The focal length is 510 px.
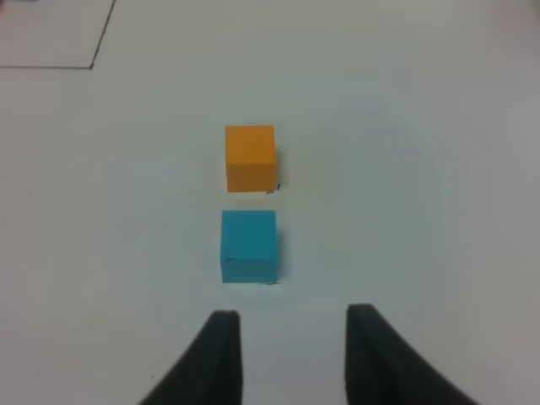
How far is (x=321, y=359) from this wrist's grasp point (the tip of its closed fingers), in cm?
25.6

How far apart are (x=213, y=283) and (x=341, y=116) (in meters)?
0.210

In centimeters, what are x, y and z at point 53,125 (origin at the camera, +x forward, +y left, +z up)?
(47.8, 20.1, 7.2)

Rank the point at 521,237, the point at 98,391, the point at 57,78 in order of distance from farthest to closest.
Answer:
the point at 57,78
the point at 521,237
the point at 98,391

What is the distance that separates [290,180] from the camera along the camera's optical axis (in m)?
0.451

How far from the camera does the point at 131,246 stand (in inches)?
16.08

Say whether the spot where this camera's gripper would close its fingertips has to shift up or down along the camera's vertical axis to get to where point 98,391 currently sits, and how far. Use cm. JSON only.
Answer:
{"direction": "down", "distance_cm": 9.6}

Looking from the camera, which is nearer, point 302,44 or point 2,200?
point 2,200

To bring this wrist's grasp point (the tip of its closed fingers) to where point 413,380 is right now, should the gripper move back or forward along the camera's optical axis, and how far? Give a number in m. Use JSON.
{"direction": "back", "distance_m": 0.035}

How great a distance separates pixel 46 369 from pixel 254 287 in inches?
6.01

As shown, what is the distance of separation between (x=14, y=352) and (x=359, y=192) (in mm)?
290

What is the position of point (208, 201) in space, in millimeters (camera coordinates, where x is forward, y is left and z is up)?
(436, 54, 2)

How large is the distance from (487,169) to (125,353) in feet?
1.116

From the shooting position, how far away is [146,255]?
40.5 cm

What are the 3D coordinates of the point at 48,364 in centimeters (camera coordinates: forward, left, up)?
(35.4, 15.2, -11.0)

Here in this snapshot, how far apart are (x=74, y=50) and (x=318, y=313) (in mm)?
373

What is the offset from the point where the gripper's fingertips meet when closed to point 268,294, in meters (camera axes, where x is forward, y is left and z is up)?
(0.268, 0.005, -0.039)

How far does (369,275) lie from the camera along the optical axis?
0.400m

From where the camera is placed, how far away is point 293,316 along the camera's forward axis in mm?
378

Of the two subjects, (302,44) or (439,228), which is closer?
(439,228)

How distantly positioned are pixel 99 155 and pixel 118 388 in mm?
208

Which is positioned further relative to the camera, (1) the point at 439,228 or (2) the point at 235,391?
(1) the point at 439,228

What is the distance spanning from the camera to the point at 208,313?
37.9cm

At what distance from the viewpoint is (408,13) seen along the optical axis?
0.591 metres

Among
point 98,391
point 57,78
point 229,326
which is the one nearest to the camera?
point 229,326

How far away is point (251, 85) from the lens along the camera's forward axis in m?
0.517

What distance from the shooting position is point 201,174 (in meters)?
0.452
